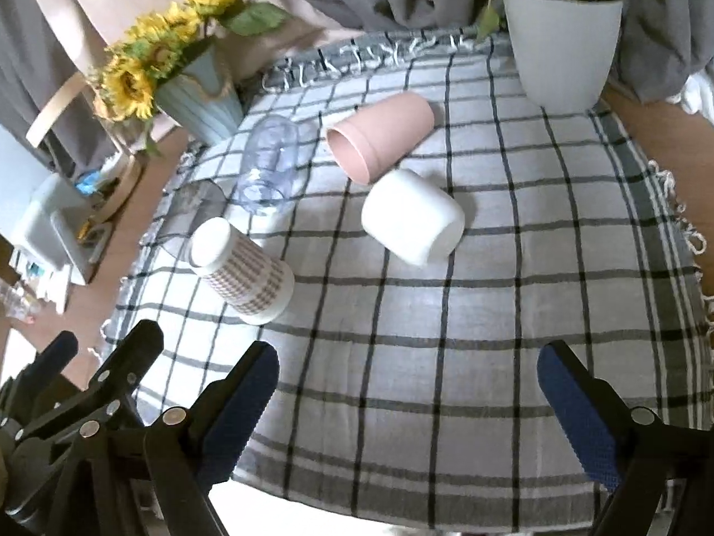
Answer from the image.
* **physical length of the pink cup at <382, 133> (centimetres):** 12
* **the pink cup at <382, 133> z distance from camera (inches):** 13
